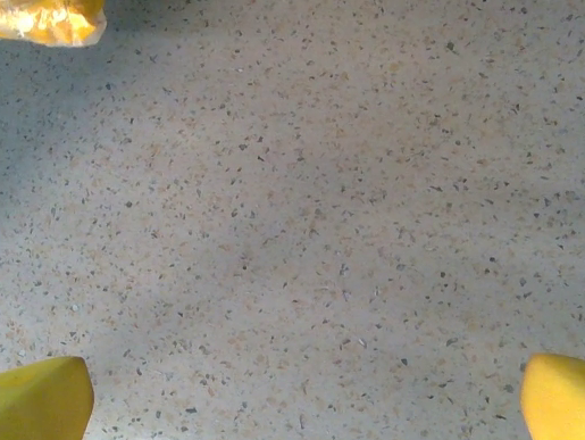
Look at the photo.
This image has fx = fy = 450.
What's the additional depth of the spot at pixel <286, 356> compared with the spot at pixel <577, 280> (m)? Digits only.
0.029
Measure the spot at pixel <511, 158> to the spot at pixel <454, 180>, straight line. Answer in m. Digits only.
0.025
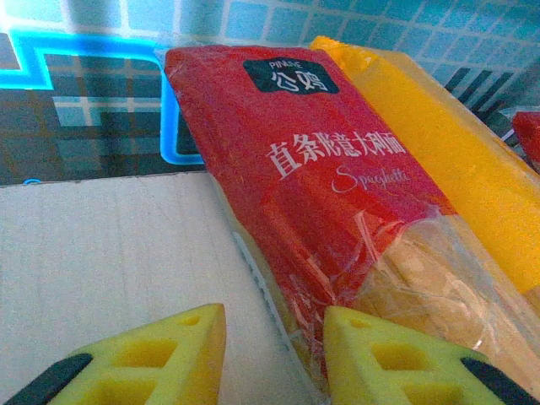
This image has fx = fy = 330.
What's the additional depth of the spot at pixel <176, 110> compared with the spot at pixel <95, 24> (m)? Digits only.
0.085
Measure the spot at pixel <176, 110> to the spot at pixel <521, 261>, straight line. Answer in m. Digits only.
0.296
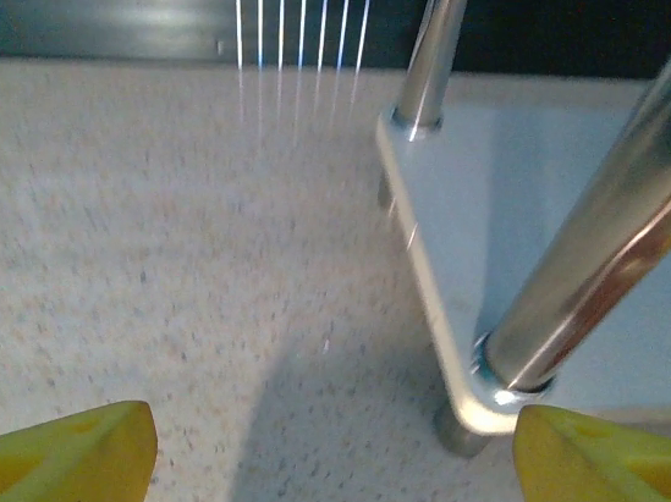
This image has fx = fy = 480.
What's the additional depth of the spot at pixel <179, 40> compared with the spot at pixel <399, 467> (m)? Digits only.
0.205
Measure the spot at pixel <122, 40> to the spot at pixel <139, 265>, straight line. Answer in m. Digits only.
0.247
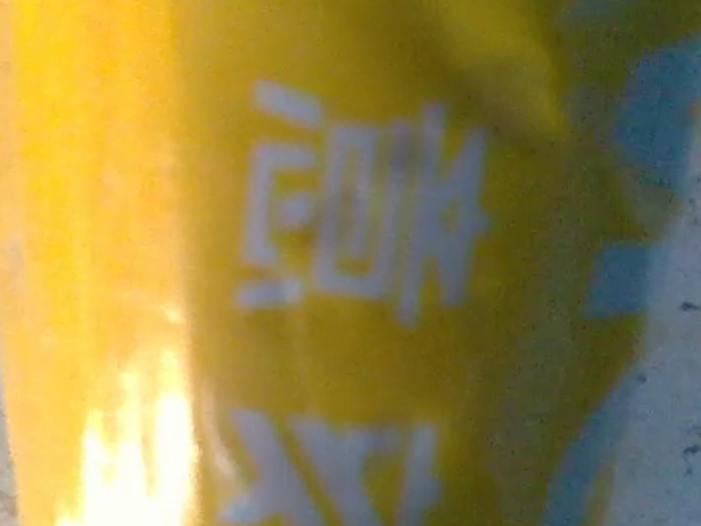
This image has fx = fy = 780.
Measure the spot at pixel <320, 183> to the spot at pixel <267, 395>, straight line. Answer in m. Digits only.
0.015
